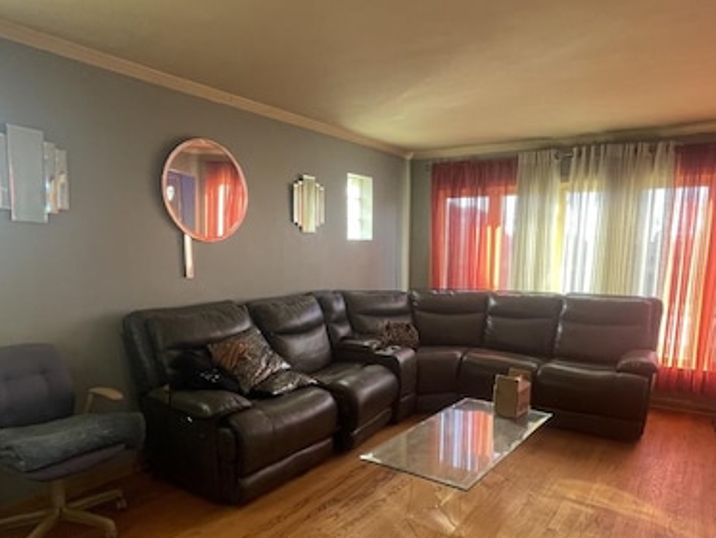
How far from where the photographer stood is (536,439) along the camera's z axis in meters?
3.22

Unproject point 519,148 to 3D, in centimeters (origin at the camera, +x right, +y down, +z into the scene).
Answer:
(155, -109, 465)

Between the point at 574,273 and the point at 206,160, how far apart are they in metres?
3.15

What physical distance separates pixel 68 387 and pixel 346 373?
5.19ft

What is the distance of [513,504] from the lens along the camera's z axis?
2.35 metres

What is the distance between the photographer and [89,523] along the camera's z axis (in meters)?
2.25

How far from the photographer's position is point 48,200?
2.72m

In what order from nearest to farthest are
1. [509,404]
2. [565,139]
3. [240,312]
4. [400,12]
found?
[400,12] < [509,404] < [240,312] < [565,139]

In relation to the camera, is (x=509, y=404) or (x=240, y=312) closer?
(x=509, y=404)

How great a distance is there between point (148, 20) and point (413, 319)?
9.75ft

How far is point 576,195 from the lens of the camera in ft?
14.0

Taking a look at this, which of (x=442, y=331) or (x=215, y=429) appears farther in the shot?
(x=442, y=331)

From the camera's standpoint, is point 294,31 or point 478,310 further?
point 478,310

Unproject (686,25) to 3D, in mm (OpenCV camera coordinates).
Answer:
(1449, -1042, 2165)

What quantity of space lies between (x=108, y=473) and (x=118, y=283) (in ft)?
3.61

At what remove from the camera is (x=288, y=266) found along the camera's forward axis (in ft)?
13.4

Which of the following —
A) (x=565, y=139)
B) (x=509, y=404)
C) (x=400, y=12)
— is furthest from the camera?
(x=565, y=139)

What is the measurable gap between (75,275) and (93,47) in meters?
1.18

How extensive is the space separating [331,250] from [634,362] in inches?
104

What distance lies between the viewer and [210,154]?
350cm

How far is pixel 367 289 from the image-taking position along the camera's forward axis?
496 cm

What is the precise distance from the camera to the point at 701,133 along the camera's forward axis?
12.4ft

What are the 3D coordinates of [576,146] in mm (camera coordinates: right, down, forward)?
(1939, -1031, 4279)
